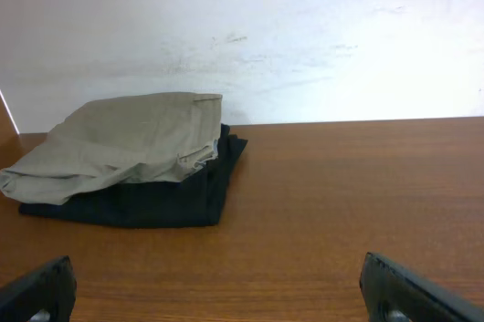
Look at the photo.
If the hand sits mid-frame, which side of it, right or left, has more room to spare because of the khaki garment at 134,140?
Options: right | left
right
In which direction, right or left, would the black garment at 151,204 travel across the frame if it were taken away from the middle?
Options: left | right
left
